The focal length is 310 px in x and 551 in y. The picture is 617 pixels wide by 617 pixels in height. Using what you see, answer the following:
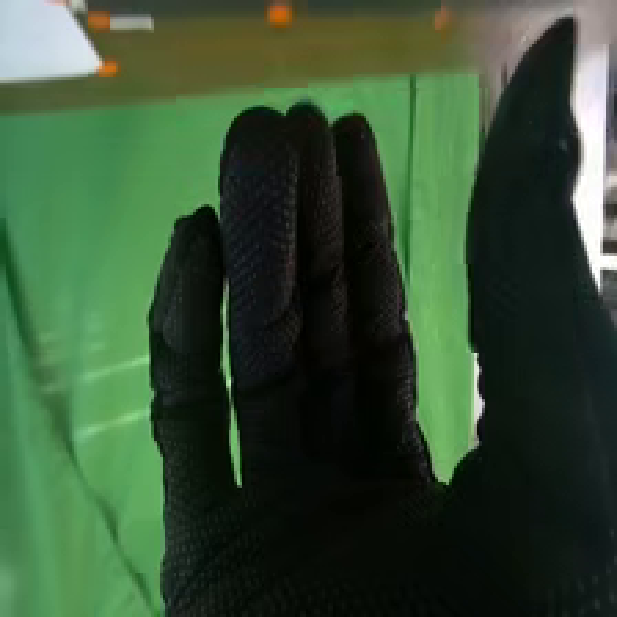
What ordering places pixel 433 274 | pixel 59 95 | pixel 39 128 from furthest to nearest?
pixel 433 274
pixel 39 128
pixel 59 95

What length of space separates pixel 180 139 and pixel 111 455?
0.672 m

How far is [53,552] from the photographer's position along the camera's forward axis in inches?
41.44

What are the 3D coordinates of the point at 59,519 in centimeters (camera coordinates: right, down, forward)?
(-85.8, 40.7, 105.0)

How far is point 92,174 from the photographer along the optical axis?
982 millimetres

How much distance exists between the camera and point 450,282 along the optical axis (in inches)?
54.02

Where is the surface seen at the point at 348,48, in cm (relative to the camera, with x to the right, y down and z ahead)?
(3.7, -14.6, 31.2)

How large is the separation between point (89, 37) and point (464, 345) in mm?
1515

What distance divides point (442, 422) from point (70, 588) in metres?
1.500

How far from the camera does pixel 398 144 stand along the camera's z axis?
1.265 m

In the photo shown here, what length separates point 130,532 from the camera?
1.145 metres

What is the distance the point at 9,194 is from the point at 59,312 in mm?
231

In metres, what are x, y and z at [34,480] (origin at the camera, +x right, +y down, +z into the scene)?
(-0.911, 0.322, 1.015)

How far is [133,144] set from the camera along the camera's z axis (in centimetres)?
101.0

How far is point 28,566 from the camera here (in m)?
1.032

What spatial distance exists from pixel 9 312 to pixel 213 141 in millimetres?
692

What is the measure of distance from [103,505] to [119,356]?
314 millimetres

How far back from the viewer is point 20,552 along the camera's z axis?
1021mm

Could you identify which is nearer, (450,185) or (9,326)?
(9,326)

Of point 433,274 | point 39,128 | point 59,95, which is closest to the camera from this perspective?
point 59,95

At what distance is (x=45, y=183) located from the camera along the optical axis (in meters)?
0.949

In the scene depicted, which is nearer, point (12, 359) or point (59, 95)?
point (59, 95)
